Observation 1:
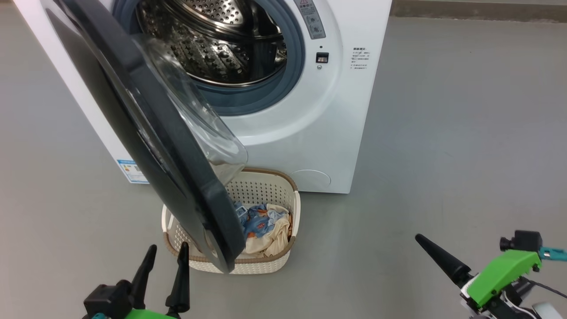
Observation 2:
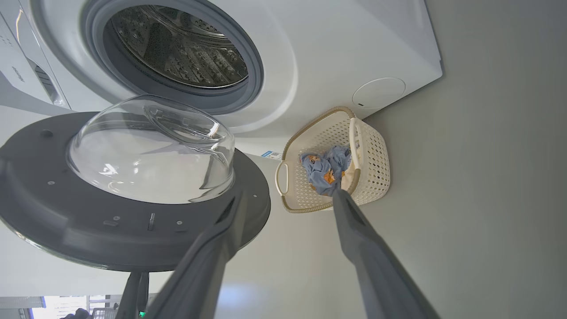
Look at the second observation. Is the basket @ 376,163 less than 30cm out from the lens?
No
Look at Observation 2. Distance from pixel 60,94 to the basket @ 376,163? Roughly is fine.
About 75cm
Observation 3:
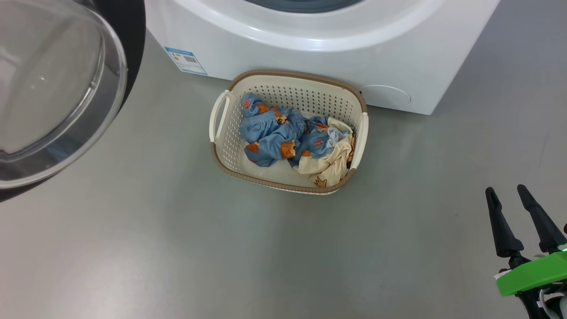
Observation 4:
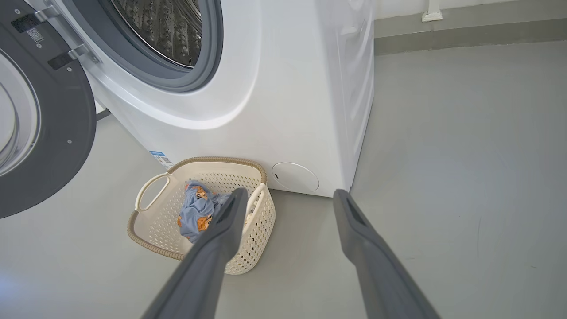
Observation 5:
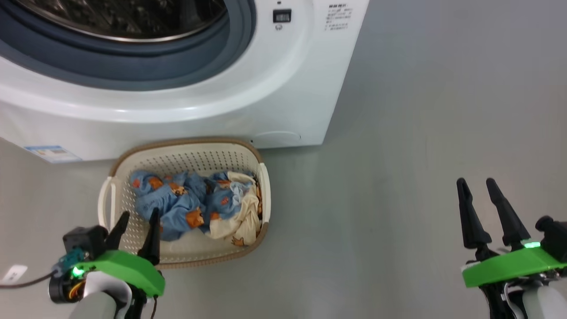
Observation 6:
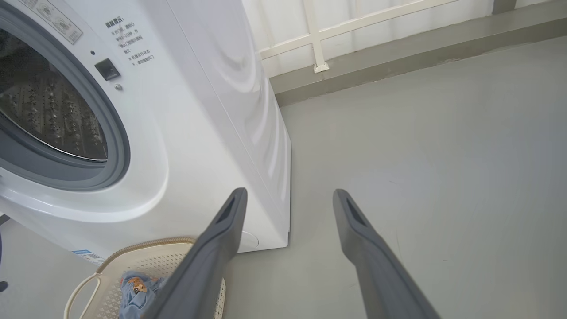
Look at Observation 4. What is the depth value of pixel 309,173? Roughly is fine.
About 42cm
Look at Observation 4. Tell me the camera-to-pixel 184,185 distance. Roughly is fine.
About 54cm
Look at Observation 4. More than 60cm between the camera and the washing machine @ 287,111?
No
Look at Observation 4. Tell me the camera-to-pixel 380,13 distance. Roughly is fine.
About 90cm
